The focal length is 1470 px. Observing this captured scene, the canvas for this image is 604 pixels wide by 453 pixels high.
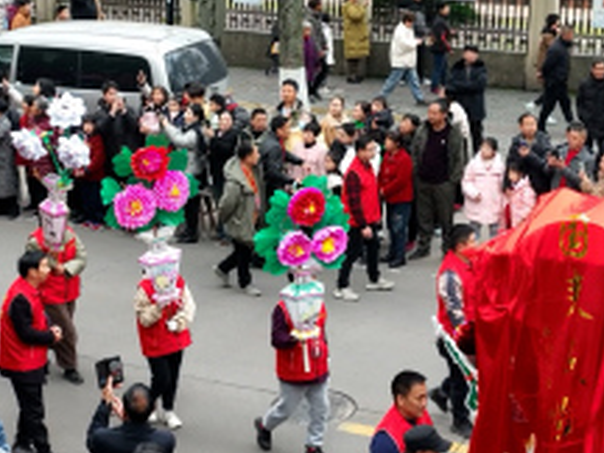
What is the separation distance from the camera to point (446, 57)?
67.9ft

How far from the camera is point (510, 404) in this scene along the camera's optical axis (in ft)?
25.8

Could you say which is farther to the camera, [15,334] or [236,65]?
[236,65]

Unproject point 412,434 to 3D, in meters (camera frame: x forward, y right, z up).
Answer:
(7.08, 0.53, -1.00)

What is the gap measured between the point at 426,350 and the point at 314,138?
249 centimetres

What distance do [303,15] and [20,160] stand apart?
279 inches

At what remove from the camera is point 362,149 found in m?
12.9

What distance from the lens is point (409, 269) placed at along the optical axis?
13791 millimetres

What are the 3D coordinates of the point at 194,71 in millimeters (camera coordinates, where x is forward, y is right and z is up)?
(15944, -1168, 1683)

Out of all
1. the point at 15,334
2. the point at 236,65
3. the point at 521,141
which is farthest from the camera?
the point at 236,65

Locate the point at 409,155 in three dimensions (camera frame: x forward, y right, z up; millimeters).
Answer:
(13479, 982, 653)

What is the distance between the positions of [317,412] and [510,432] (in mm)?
1916

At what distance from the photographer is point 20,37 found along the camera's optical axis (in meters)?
16.5

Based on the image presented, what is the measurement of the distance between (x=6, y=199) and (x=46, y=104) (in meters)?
1.44

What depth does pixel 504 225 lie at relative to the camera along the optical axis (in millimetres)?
13370

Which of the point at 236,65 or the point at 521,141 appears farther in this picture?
the point at 236,65

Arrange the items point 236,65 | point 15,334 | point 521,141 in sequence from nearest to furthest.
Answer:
point 15,334 < point 521,141 < point 236,65

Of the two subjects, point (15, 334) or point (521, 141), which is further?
point (521, 141)

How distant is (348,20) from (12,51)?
20.5 ft

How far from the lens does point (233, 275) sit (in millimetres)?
13769

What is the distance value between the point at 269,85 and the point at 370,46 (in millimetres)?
1612

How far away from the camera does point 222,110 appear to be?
575 inches

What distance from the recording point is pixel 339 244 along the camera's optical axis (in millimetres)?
9990
